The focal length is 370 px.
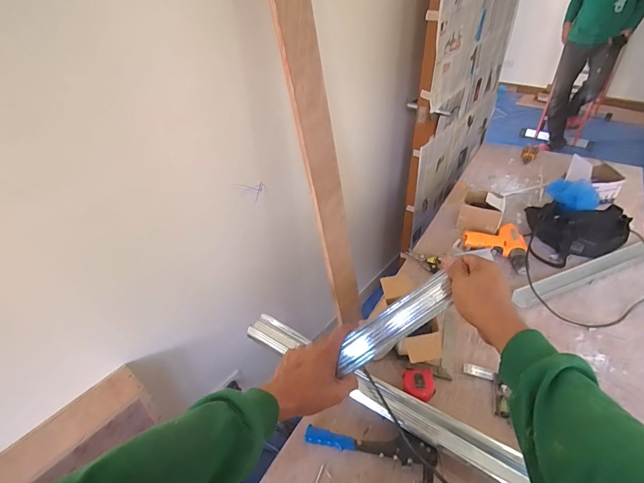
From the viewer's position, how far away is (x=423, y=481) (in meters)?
0.645

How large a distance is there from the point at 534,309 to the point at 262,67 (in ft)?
2.907

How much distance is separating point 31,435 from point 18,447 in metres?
0.026

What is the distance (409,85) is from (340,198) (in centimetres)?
65.6

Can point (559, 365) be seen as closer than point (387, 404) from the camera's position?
Yes

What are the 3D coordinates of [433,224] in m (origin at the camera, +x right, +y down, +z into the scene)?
(0.360, -0.055, 1.193)

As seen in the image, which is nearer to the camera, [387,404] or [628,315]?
[387,404]

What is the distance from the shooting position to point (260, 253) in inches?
43.74

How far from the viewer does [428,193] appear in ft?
4.951

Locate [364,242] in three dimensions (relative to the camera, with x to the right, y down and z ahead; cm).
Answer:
(18.4, 0.4, 161.5)

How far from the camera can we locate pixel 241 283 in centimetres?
111.0

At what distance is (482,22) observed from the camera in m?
1.282

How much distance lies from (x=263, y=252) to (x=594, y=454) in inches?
36.53

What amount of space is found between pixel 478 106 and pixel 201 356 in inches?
57.37

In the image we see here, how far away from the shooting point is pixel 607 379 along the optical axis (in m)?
0.788

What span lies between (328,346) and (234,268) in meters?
0.604

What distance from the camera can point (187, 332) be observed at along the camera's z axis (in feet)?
3.398

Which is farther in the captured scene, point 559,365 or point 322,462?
point 322,462

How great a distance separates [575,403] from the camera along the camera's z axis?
32.1 centimetres

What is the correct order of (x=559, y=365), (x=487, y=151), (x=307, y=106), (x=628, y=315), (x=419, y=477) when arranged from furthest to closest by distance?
(x=487, y=151), (x=628, y=315), (x=307, y=106), (x=419, y=477), (x=559, y=365)

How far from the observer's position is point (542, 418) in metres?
0.333

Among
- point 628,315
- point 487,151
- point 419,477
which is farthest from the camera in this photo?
point 487,151

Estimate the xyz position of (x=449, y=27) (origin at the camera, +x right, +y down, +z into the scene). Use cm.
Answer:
(37.8, -63.7, 109.9)
